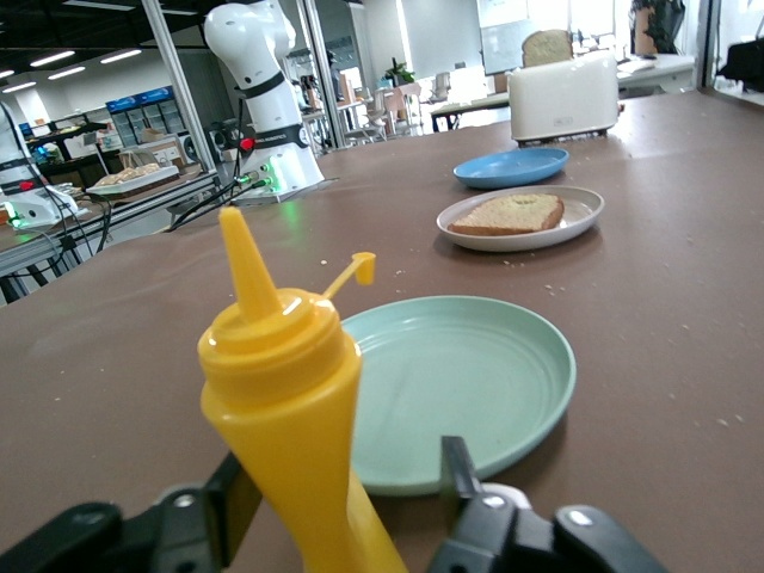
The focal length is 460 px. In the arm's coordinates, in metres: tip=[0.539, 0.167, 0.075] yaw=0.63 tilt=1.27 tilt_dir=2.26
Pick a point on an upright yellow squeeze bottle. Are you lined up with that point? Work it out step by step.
Upright yellow squeeze bottle: pixel (281, 407)
Where the gripper would land if it went straight down: below the picture
Gap right in the picture ≈ -0.003 m
Gap up in the picture ≈ -0.038 m, ignoring height (the point only appears above the landing spot because of the viewpoint)
Picture right, in the arm's axes = (cos(yaw), sin(yaw)) = (cos(0.63), sin(0.63)) = (0.808, 0.589)
Picture up, in the arm's axes = (-sin(yaw), cos(yaw)) = (-0.589, 0.808)
Move = gap right × picture right + gap up × picture up = -0.003 × (0.808, 0.589) + (-0.038) × (-0.589, 0.808) = (0.020, -0.032) m
Target = tip + move = (0.539, 0.167) + (0.020, -0.032) = (0.559, 0.135) m
Length of the move = √(0.020² + (-0.032)²) = 0.038 m
Lined up (within 0.02 m)? 0.038 ≥ 0.02, so no
